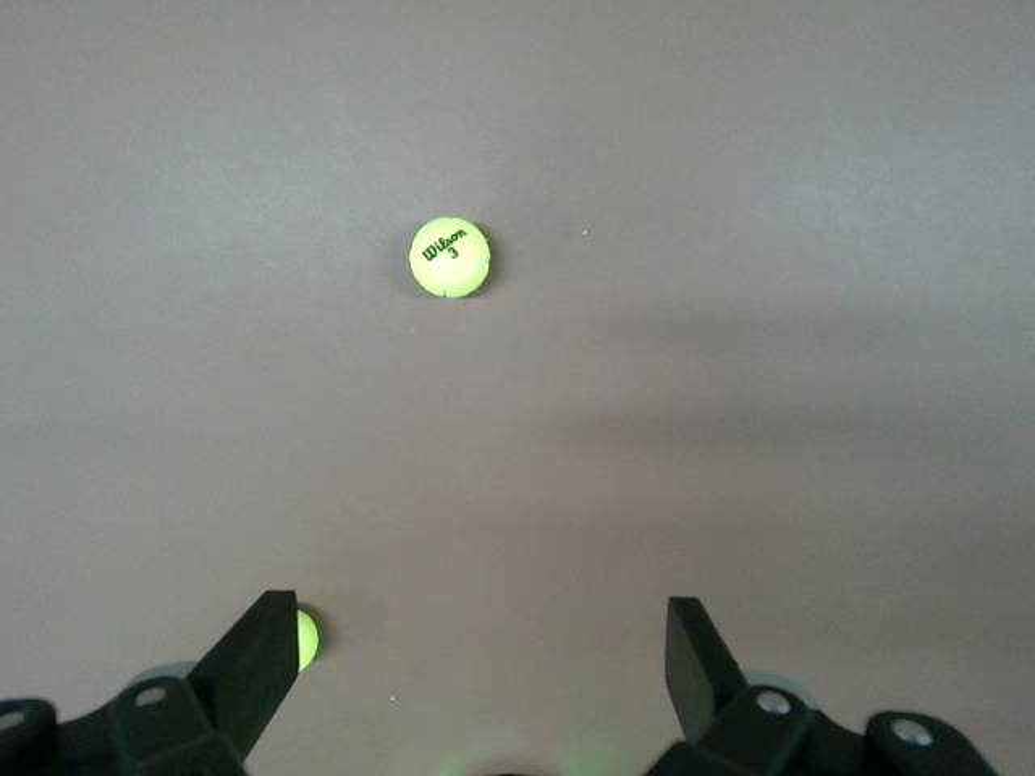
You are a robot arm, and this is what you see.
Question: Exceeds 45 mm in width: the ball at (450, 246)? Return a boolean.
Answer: true

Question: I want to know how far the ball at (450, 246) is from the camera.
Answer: 520 mm

